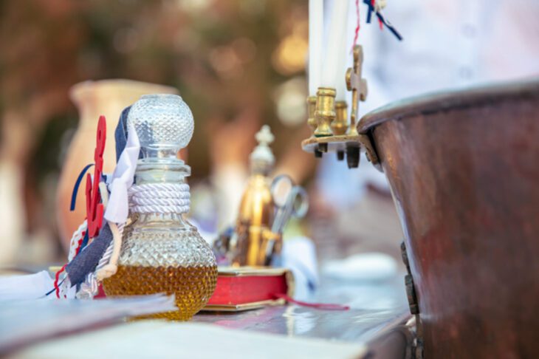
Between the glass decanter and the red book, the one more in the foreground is the glass decanter.
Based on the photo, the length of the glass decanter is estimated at 18.3 cm.
